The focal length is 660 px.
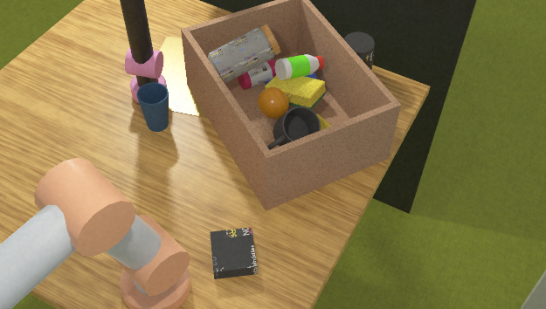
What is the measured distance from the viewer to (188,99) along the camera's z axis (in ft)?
4.992

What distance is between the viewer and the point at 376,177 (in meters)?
1.390

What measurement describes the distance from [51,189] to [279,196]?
0.522 metres

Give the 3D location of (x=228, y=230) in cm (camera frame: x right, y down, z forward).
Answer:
(-8.5, 14.6, 126.8)

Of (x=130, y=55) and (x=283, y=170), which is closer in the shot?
(x=283, y=170)

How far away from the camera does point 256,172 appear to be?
128.9cm

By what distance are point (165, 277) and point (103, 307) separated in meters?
0.164

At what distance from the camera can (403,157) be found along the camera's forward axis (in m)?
2.214

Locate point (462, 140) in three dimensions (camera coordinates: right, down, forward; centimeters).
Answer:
(77.1, -5.5, 264.4)

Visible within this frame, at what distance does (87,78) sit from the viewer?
5.121 ft

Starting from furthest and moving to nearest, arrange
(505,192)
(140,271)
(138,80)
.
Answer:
1. (505,192)
2. (138,80)
3. (140,271)

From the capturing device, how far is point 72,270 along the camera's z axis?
1.242 metres

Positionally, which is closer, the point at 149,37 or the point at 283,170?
the point at 283,170

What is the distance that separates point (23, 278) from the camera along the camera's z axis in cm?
85.8

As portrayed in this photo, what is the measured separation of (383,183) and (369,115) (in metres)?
1.130

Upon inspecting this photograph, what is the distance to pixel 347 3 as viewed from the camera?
1.872 metres

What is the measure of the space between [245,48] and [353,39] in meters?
0.297
